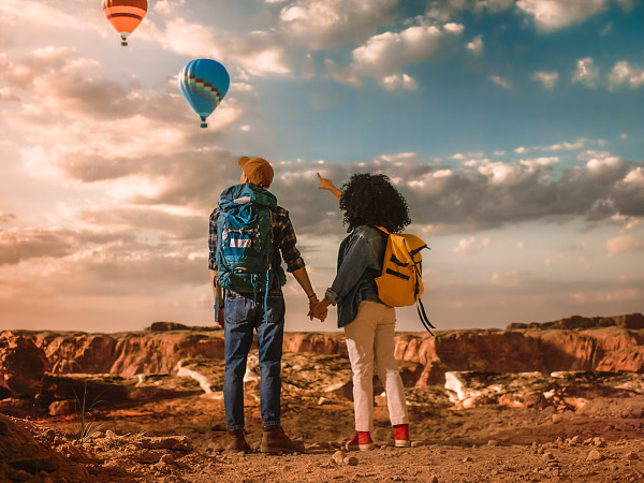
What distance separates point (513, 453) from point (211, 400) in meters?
4.91

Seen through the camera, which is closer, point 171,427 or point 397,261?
point 397,261

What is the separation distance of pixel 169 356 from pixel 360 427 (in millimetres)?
11462

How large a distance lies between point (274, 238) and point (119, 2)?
1148 centimetres

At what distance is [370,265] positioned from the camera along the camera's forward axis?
5.57 meters

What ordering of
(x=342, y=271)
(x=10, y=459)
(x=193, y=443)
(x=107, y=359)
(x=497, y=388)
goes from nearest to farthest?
(x=10, y=459)
(x=342, y=271)
(x=193, y=443)
(x=497, y=388)
(x=107, y=359)

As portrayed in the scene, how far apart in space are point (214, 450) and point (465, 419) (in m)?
3.93

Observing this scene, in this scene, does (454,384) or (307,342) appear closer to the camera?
(454,384)

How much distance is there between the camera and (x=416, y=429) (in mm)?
8317

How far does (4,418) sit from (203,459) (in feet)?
5.07

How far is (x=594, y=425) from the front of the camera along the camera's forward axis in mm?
7248

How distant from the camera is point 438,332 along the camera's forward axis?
1520cm

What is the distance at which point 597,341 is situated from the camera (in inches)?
529

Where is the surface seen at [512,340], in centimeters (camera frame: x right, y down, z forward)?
(416, 217, 1435)

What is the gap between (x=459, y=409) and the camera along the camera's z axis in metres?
9.40

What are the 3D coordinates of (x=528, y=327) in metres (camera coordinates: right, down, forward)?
(4.77, 1.99, 15.15)

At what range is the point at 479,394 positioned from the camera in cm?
970

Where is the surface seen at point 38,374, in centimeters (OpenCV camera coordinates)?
(-433, 202, 1010)

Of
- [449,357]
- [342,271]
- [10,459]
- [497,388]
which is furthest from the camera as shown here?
[449,357]

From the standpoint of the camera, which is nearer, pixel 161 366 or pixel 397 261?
pixel 397 261

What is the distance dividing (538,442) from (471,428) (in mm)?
1622

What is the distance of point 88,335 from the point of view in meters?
17.0

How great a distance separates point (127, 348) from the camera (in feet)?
54.9
